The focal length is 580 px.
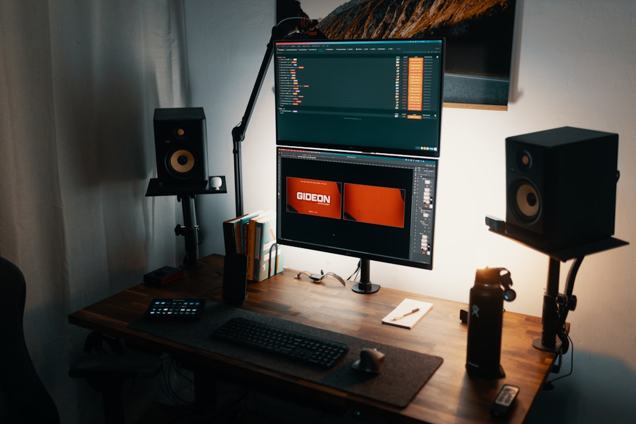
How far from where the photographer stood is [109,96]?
2.17 m

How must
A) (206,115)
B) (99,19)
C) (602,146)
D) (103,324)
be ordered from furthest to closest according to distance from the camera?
(206,115), (99,19), (103,324), (602,146)

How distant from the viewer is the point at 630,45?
163 cm

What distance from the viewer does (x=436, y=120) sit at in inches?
68.1

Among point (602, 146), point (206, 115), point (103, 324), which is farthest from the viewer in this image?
point (206, 115)

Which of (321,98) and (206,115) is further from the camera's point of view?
(206,115)

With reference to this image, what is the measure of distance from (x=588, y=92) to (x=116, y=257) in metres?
1.77

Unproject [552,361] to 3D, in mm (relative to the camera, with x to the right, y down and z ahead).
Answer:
(626, 399, 1542)

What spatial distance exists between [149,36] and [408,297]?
1444 mm

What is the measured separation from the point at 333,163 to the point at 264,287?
0.51m

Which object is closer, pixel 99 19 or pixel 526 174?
pixel 526 174

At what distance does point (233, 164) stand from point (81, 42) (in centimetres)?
73

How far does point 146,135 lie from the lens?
7.66 feet

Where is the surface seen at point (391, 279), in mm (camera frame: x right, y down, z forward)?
(278, 254, 2172)

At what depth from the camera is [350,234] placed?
193cm

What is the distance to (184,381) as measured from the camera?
260 centimetres

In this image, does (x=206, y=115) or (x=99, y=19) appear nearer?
(x=99, y=19)

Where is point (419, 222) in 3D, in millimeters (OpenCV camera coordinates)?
(318, 32, 1802)

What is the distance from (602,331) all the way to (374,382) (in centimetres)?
87

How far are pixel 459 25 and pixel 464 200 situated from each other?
22.6 inches

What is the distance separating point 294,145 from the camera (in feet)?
6.57

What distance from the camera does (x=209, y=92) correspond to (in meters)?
2.47

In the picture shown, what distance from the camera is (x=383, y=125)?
1821 millimetres
